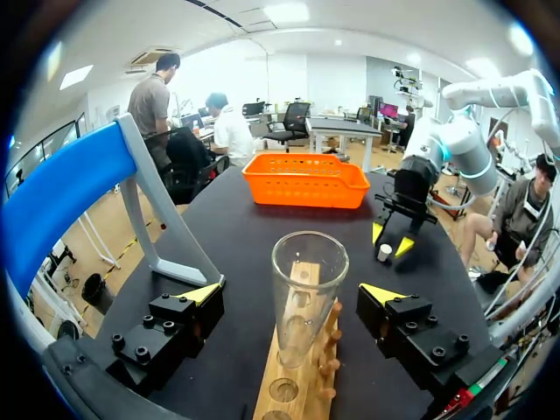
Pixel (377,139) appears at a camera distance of 157.7 in.
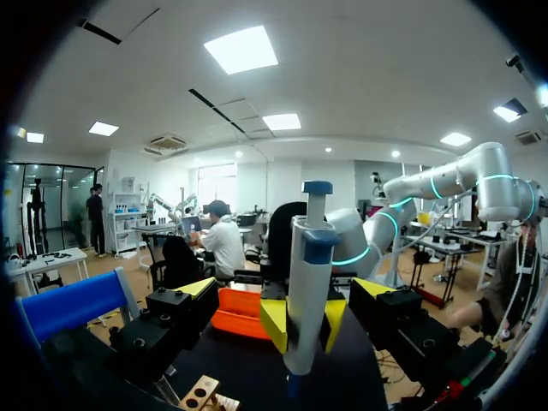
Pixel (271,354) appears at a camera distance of 15.0 in.
